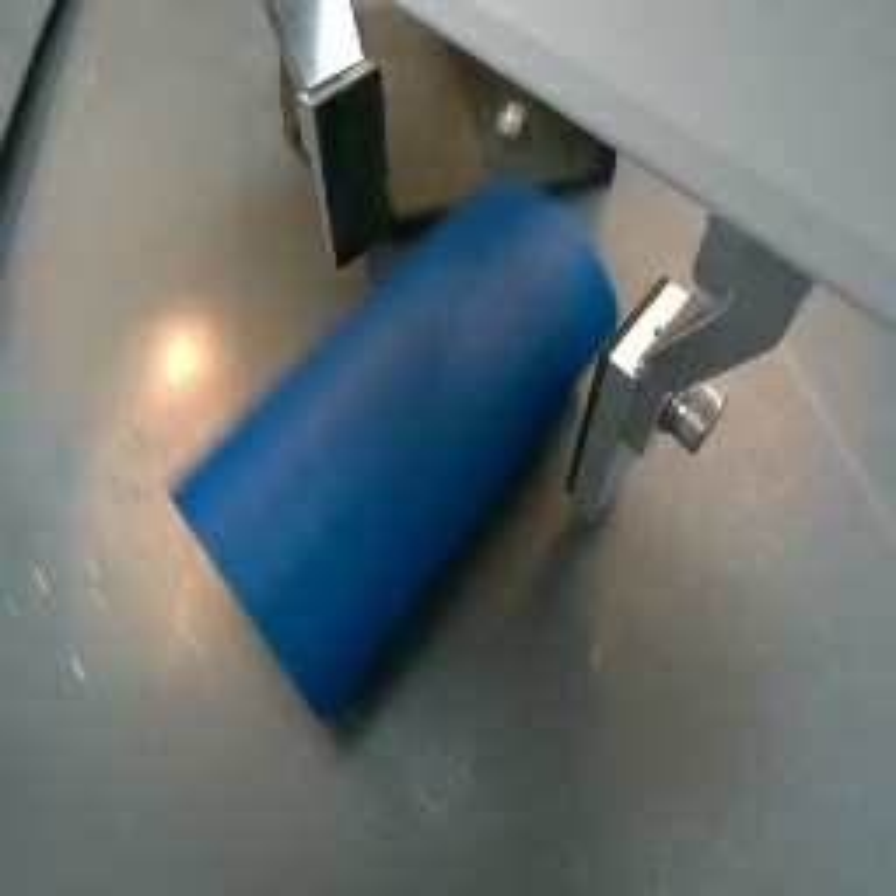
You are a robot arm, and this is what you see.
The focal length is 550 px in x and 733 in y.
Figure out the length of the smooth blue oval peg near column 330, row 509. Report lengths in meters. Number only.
0.097
